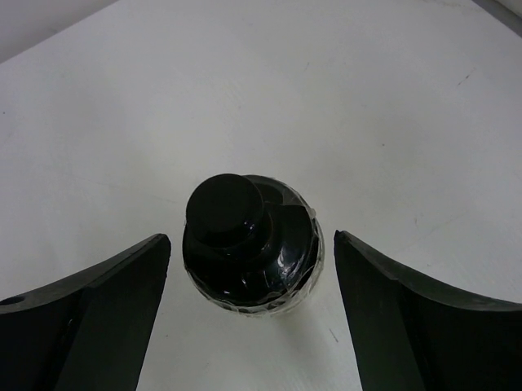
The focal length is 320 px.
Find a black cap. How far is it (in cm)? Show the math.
Location: (225, 211)
Edges: (197, 240), (251, 181)
Size in pixels = sqrt((251 - 197)^2 + (240 - 181)^2) = 80 px
Real size: about 2.4 cm
Distance from the camera = focal length * real size / size in pixels = 320 * 2.4 / 80 = 9.6 cm
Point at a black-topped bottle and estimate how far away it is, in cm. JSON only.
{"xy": [253, 238], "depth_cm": 9.9}
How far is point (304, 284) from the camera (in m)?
0.127
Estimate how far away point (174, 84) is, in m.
0.297
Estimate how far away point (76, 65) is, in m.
0.322
